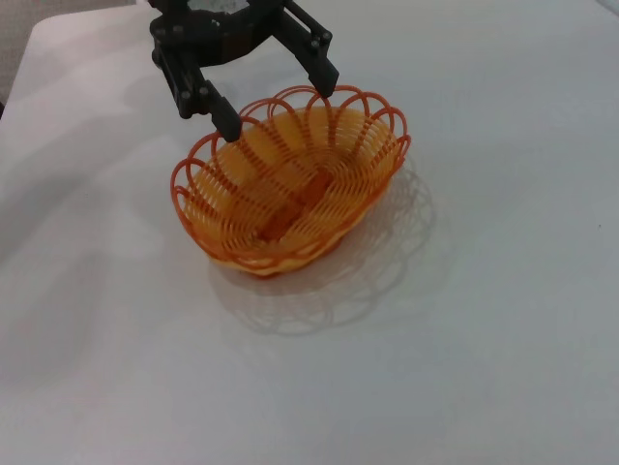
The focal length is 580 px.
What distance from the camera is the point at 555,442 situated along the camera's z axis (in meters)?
0.27

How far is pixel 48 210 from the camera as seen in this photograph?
1.362 feet

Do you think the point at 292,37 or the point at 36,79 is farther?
the point at 36,79

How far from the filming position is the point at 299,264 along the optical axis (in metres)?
0.35

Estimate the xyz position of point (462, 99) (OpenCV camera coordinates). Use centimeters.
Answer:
(12.2, -11.2, 49.0)

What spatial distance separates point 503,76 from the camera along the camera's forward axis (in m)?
0.52

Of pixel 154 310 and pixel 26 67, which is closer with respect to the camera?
pixel 154 310

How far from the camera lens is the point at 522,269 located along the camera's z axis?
35.0cm

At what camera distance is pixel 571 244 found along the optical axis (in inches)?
14.29

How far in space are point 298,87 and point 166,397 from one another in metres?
0.31

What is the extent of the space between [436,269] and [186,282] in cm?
15.2

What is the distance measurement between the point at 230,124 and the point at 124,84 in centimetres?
24.6

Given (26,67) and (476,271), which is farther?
(26,67)

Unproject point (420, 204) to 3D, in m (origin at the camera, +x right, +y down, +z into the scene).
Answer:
(0.071, -0.020, 0.396)

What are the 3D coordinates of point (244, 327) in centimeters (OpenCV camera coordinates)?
(-4.0, 5.3, 32.9)

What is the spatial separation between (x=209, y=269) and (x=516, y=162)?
232mm

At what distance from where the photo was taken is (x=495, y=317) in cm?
32.6

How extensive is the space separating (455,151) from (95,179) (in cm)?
26.9

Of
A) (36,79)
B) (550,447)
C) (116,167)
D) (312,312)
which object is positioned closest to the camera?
(550,447)

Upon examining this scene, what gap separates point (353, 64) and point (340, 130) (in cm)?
14.4

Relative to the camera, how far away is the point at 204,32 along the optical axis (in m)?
0.35

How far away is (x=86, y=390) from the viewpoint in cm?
30.6

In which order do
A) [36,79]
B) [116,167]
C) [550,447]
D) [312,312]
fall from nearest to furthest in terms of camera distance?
[550,447]
[312,312]
[116,167]
[36,79]
